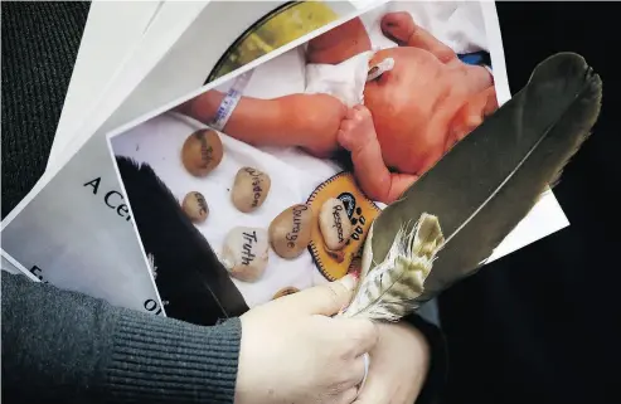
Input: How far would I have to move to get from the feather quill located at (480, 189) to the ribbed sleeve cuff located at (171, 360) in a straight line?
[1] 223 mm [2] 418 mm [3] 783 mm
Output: 1
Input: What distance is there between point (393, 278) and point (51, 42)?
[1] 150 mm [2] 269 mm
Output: 2
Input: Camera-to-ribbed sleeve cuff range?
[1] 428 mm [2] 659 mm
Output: 2
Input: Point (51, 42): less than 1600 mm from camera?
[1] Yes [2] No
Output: 1
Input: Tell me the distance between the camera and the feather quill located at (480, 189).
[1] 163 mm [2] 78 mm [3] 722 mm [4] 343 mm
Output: 3
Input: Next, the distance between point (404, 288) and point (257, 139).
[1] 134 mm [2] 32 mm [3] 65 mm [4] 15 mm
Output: 1
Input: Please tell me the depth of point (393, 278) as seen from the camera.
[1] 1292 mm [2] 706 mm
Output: 2
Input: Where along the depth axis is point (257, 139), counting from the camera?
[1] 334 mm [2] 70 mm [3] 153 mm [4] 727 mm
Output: 4
